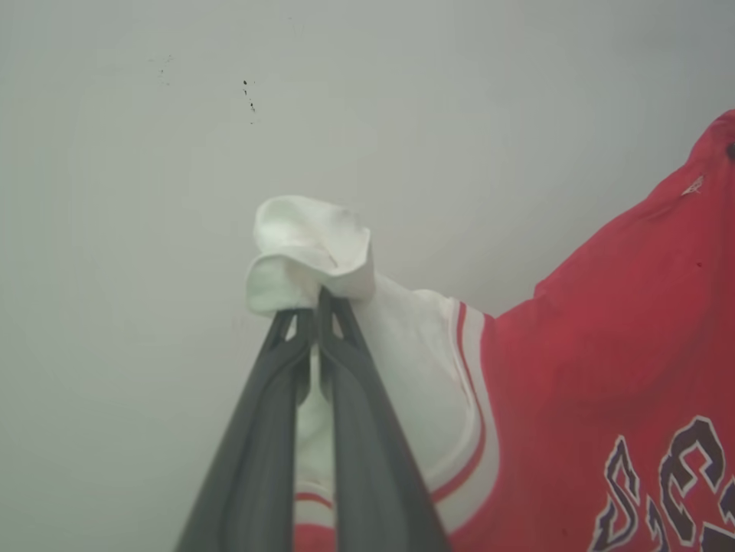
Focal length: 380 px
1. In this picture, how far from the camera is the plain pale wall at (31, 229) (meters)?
0.370 m
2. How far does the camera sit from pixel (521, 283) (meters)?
0.601 m
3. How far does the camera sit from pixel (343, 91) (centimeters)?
44.4 cm
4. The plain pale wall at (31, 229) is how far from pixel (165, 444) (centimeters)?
31.4 cm
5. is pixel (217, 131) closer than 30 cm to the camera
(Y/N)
N
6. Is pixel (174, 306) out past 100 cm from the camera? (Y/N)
N
